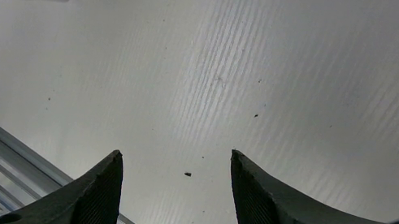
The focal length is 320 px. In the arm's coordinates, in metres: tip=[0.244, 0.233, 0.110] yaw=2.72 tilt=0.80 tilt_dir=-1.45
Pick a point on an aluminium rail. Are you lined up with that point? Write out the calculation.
Aluminium rail: at (44, 179)
Where the gripper would land, going straight down: (240, 117)
Gap right in the picture ≈ -0.232 m
Gap up in the picture ≈ -0.096 m
Picture right, in the arm's axes = (cos(yaw), sin(yaw)) = (cos(2.72), sin(2.72)) = (-0.912, 0.409)
Picture up, in the arm's axes = (-sin(yaw), cos(yaw)) = (-0.409, -0.912)
Move = gap right × picture right + gap up × picture up = -0.232 × (-0.912, 0.409) + (-0.096) × (-0.409, -0.912) = (0.251, -0.007) m
New position = tip + move = (0.244, 0.233) + (0.251, -0.007) = (0.495, 0.226) m
Distance to move = √(0.251² + (-0.007)²) = 0.251 m
Lined up (within 0.02 m)? 0.251 ≥ 0.02, so no
